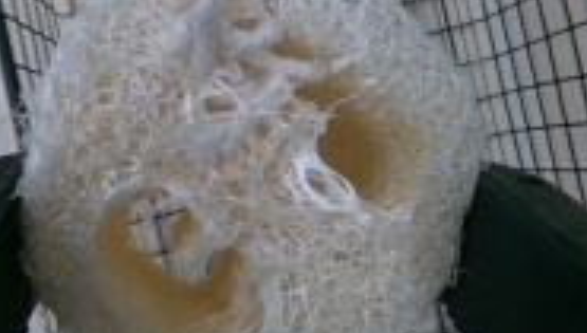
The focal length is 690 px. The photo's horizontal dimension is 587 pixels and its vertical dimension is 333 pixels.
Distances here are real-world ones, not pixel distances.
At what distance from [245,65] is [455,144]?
2.6 cm

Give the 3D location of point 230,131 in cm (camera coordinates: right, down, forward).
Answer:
(-0.7, -0.4, 7.3)

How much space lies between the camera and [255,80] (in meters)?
0.074

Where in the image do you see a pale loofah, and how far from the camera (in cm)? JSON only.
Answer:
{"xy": [249, 229], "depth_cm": 7.5}

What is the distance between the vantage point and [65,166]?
0.072m

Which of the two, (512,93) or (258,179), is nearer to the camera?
(258,179)

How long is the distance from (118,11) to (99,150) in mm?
15

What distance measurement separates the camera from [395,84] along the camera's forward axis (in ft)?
0.254

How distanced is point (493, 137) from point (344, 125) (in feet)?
0.621

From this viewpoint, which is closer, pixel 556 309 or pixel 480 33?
pixel 556 309

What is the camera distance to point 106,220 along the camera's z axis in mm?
74

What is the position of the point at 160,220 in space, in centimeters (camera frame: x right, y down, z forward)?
(-1.5, 0.6, 7.7)

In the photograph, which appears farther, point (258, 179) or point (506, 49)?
point (506, 49)

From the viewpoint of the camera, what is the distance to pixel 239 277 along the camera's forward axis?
0.256ft

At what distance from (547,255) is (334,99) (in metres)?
0.028

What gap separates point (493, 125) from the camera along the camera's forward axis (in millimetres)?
257

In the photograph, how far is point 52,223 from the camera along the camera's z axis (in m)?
0.076

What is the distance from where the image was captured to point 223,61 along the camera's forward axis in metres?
0.074
